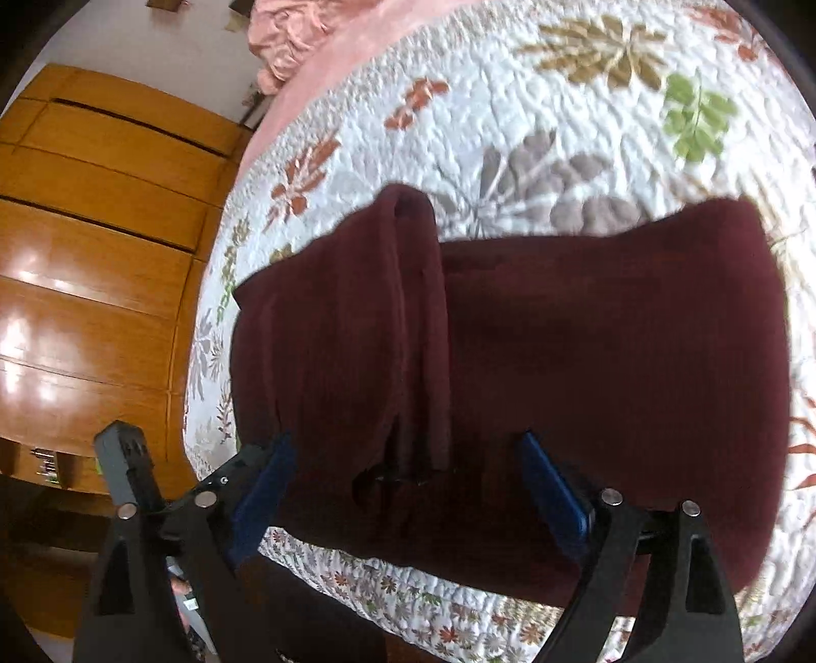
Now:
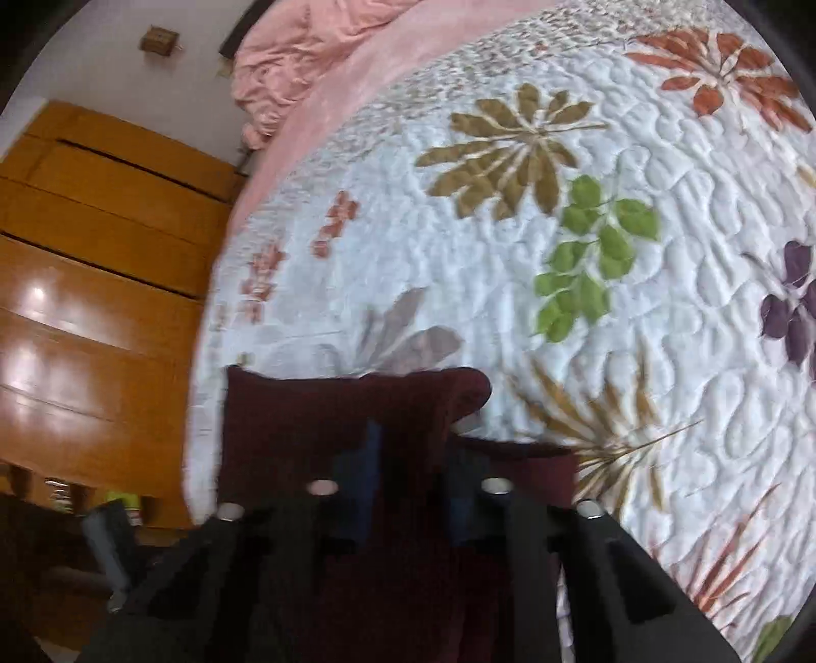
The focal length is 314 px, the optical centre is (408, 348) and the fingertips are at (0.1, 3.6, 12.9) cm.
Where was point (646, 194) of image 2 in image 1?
[722, 92]
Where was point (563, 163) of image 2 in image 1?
[657, 64]
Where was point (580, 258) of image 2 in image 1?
[690, 119]
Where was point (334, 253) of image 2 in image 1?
[422, 120]
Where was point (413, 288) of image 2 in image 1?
[541, 129]
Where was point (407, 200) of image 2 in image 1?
[511, 73]
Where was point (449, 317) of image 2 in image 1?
[591, 146]
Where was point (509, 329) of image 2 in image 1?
[653, 155]
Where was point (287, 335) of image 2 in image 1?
[352, 205]
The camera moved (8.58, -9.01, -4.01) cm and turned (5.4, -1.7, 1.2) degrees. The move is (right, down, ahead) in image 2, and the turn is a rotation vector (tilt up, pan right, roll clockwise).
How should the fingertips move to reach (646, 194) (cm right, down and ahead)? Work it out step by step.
Match in image 1: (722, 92)
Lens distortion: too large to triangulate
Depth by eye ≈ 11.1 cm
Right of the camera ≈ 12.2 cm
Down from the camera ≈ -7.9 cm
From the fingertips = (right, down, depth) − fingertips = (12.2, -7.9, 11.1) − (0.1, 3.6, 12.9) = (12.1, -11.5, -1.8) cm
Between the fingers? no
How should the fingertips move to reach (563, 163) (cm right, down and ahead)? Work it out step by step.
Match in image 1: (657, 64)
Lens distortion: too large to triangulate
Depth by eye ≈ 14.6 cm
Right of the camera ≈ 9.2 cm
Down from the camera ≈ -11.0 cm
From the fingertips = (right, down, depth) − fingertips = (9.2, -11.0, 14.6) − (0.1, 3.6, 12.9) = (9.1, -14.6, 1.7) cm
Between the fingers? no
